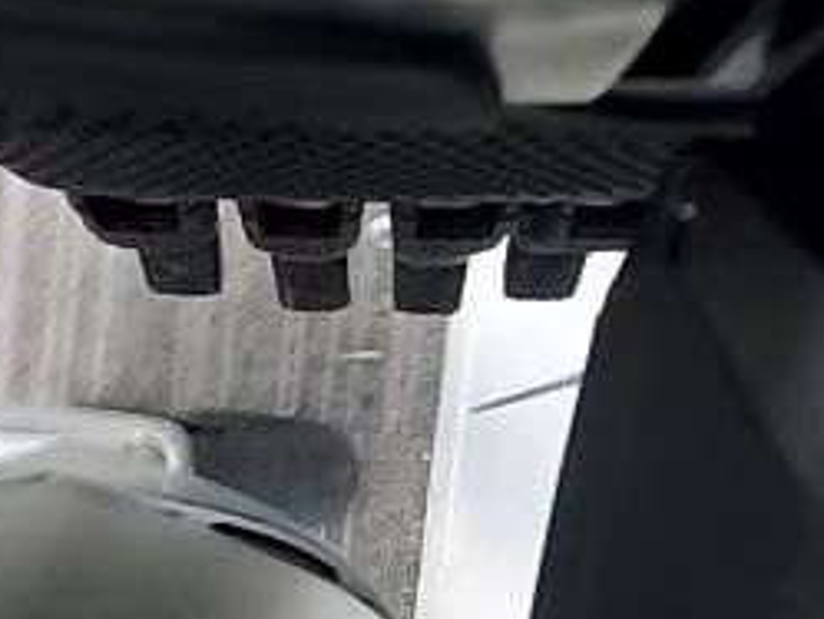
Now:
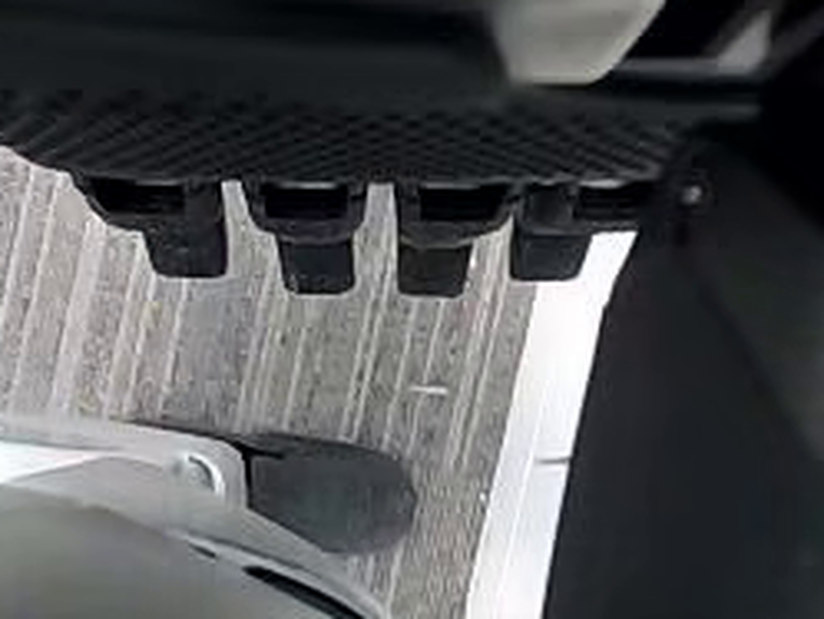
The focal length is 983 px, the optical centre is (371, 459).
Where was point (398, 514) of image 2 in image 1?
[341, 484]
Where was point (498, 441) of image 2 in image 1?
[435, 399]
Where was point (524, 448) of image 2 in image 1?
[458, 398]
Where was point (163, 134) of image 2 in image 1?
on the gripper
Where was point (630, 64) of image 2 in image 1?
on the gripper
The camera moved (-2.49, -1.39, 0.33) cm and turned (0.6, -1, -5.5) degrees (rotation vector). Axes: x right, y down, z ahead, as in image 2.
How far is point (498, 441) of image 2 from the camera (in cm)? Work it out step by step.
Match in image 1: (435, 399)
Lens distortion: small
Corrected for the turn = (435, 399) rotated by (-0.6, 1, 5.5) degrees = (457, 416)
Parallax in x = 457 - 498 = -41 px
Pixels from centre = 457 - 371 = 86 px
Depth = (focal length × move right - pixels from centre × move ahead) / parallax = (983 × (-2.49) - 86 × 0.33) / (-41) = (-2447.67 - 28.38) / (-41) = -2476.05 / (-41) = 60.4 cm
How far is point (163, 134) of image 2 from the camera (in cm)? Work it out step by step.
Match in image 1: it moves with the camera, so can't triangulate
Depth ≈ 7.4 cm
